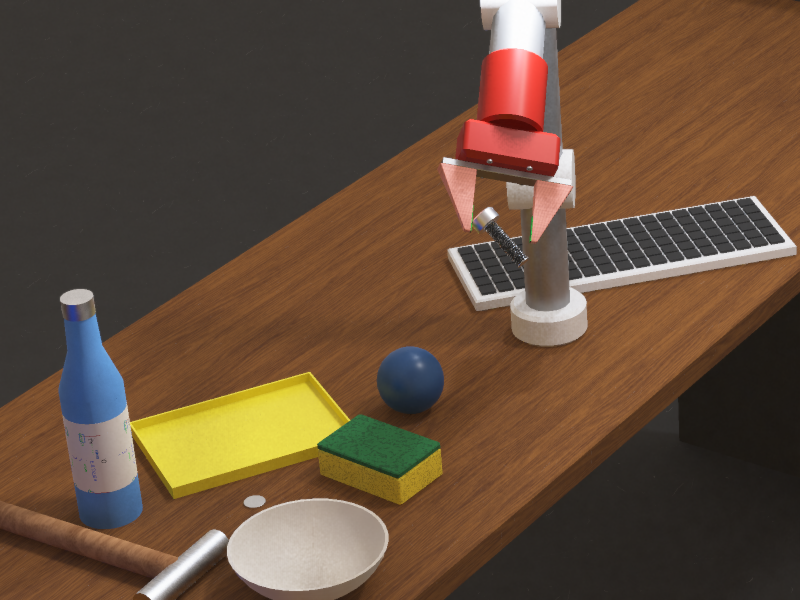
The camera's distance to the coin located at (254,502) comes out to 7.5 feet.
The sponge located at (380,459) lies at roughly 7.5 feet from the camera.
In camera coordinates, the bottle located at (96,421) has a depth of 7.3 feet.
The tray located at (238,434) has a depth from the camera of 7.9 feet.
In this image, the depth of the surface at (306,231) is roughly 9.1 feet.
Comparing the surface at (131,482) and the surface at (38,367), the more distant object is the surface at (38,367).
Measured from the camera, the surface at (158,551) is 7.2 feet away.
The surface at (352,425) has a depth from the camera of 7.7 feet.
